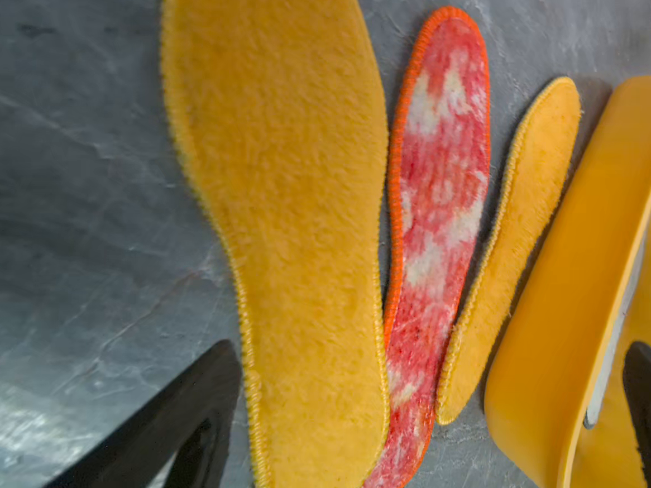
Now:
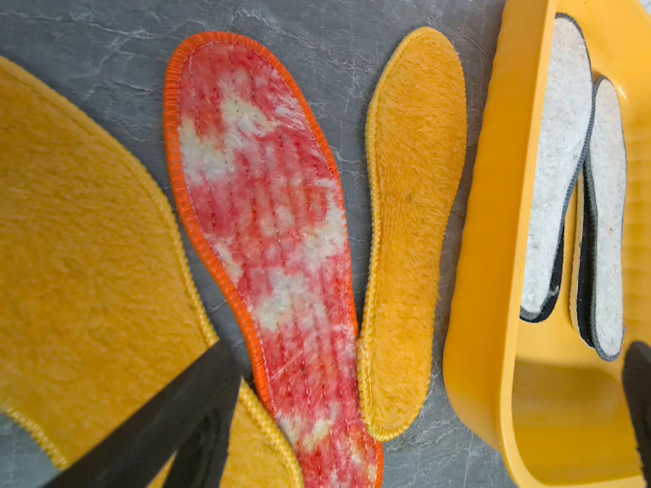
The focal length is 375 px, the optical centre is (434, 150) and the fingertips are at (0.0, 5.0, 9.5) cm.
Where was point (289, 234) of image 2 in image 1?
[446, 208]
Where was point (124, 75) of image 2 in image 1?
[394, 13]
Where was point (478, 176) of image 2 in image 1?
[566, 223]
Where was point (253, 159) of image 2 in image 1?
[447, 131]
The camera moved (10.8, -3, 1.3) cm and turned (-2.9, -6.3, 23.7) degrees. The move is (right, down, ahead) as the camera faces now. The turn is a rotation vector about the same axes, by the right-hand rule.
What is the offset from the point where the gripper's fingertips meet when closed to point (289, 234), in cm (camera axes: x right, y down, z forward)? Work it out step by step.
Same point in image 1: (446, 208)
Lens distortion: small
Corrected for the turn = (446, 208) rotated by (2.9, 6.3, -23.7) degrees = (505, 172)
Shift in x = 505 - 289 = 216 px
Pixels from centre = 505 - 434 = 71 px
Depth = (focal length × move right - pixels from centre × move ahead) / shift = (375 × 10.8 - 71 × 1.3) / 216 = (4050 - 92.3) / 216 = 3957.7 / 216 = 18.3 cm
Right of the camera ≈ -7.1 cm
Down from the camera ≈ 3.8 cm
Offset = (right, down, depth) - fingertips = (-7.1, 3.8, 18.3) - (0.0, 5.0, 9.5) = (-7.1, -1.2, 8.8) cm
Would the fingertips close on that exact spot? no
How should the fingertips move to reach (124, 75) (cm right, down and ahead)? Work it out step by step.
Same point in image 1: (394, 13)
Lens distortion: small
Corrected for the turn = (394, 13) rotated by (2.9, 6.3, -23.7) degrees = (378, 13)
Shift in x = 378 - 124 = 254 px
Pixels from centre = 378 - 434 = -56 px
Depth = (focal length × move right - pixels from centre × move ahead) / shift = (375 × 10.8 - (-56) × 1.3) / 254 = (4050 - (-72.8)) / 254 = 4122.8 / 254 = 16.2 cm
Right of the camera ≈ -13.5 cm
Down from the camera ≈ -3.0 cm
Offset = (right, down, depth) - fingertips = (-13.5, -3.0, 16.2) - (0.0, 5.0, 9.5) = (-13.5, -8.0, 6.7) cm
Would the fingertips close on that exact spot? no
